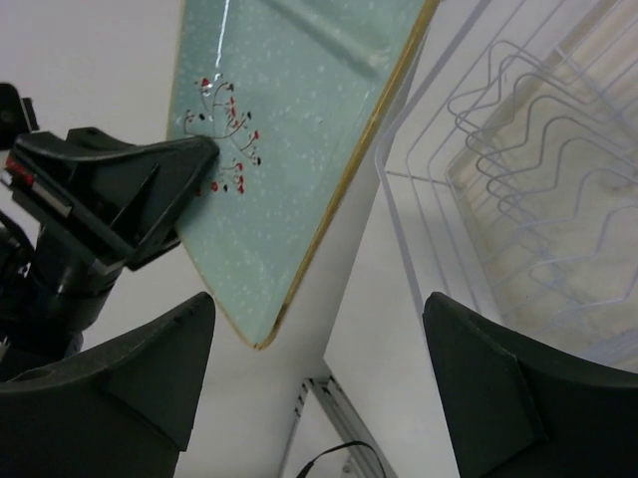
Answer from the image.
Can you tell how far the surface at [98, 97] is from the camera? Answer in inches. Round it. The depth is 23 inches.
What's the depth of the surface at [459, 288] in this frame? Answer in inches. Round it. Around 20 inches.
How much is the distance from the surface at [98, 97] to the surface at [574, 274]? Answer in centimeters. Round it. I get 67 centimeters.
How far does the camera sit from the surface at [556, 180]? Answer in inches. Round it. Around 15 inches.
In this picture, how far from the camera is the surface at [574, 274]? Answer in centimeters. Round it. About 36 centimeters.
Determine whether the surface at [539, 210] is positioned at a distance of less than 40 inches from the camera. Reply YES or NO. YES.
